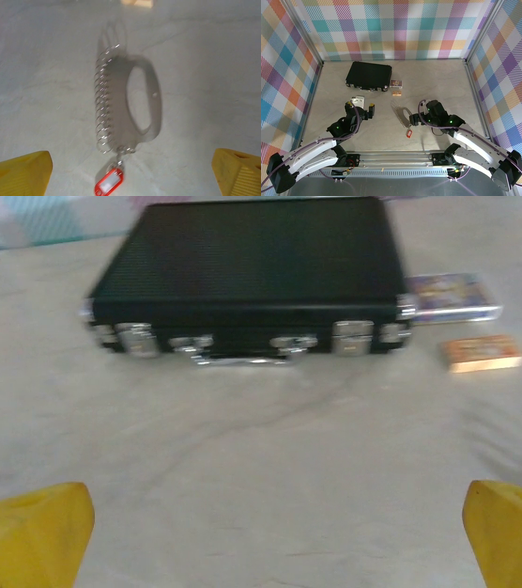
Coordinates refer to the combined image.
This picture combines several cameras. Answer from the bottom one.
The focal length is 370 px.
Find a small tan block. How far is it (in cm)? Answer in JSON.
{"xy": [481, 353], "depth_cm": 33.0}
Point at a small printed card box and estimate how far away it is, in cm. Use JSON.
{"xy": [449, 292], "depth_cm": 37.8}
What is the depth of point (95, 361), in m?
0.38
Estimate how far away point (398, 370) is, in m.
0.34
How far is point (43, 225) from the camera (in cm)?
55.4
